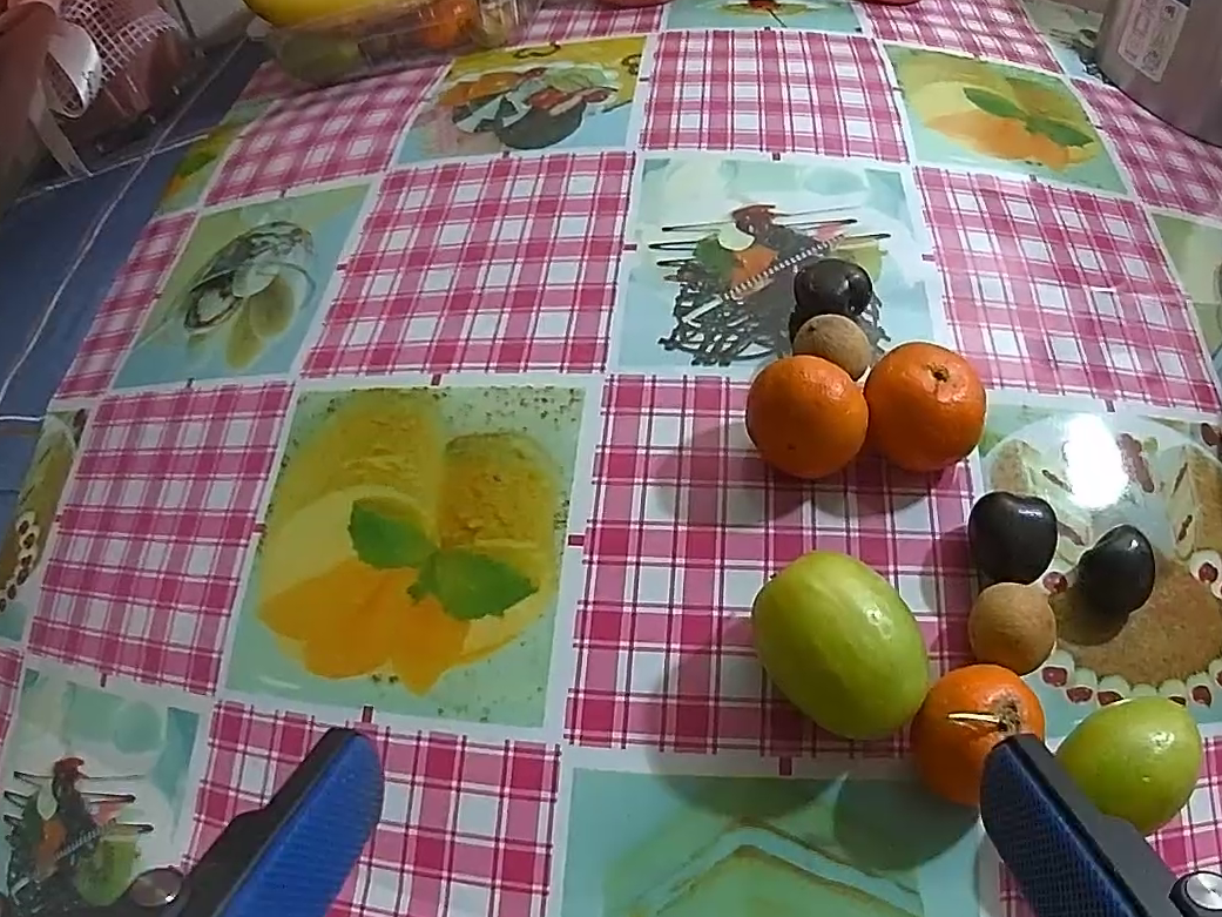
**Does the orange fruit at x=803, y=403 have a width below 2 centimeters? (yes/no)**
no

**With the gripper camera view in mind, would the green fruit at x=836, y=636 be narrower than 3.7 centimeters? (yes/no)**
no

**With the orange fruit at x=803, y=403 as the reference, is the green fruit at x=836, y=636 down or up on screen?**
down

